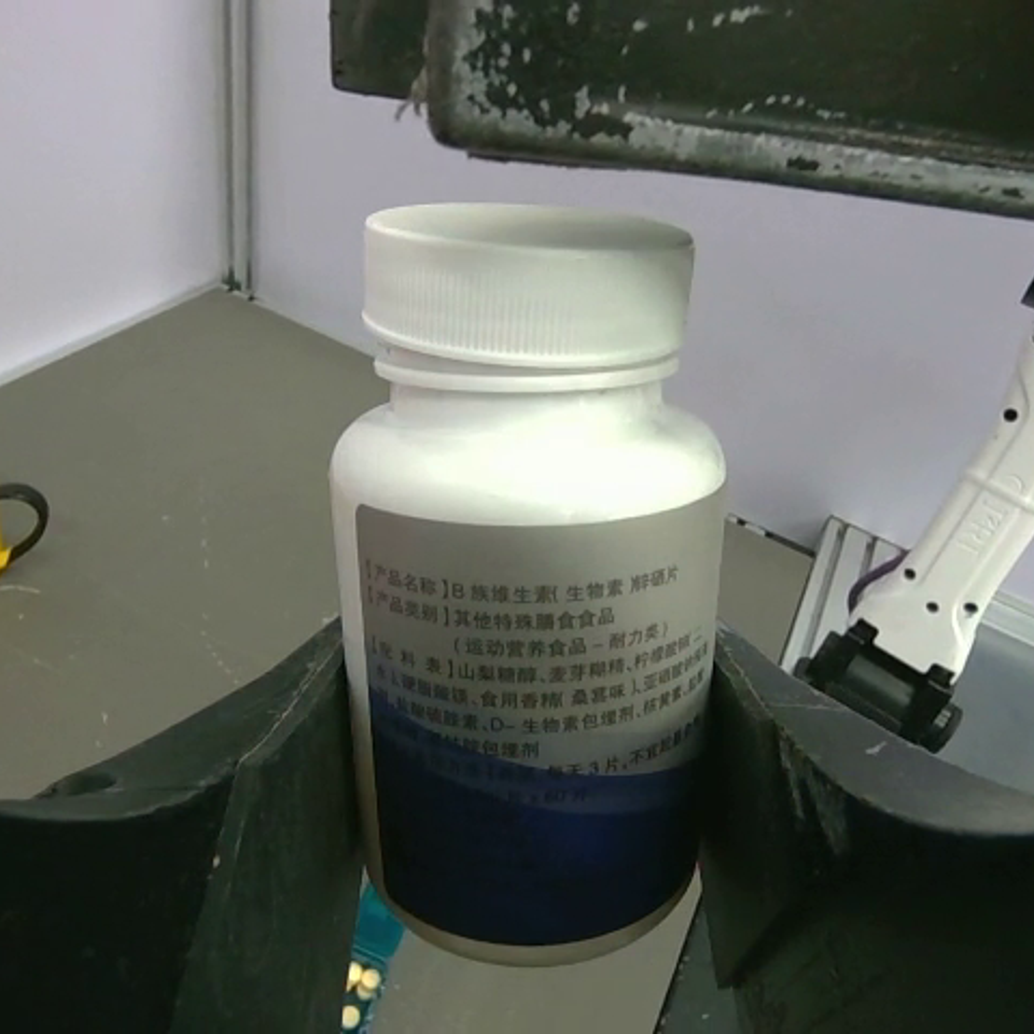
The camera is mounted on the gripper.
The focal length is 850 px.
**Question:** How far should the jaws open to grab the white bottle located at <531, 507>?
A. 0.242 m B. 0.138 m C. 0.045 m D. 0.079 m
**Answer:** C. 0.045 m

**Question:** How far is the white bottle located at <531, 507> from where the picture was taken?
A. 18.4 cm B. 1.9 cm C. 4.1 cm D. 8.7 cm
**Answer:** D. 8.7 cm

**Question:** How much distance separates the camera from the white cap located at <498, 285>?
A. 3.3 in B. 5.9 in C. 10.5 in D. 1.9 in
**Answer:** A. 3.3 in

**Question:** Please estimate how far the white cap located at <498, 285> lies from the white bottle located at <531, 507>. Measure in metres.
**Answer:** 0.022 m

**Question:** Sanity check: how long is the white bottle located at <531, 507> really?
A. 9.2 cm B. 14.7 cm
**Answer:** A. 9.2 cm

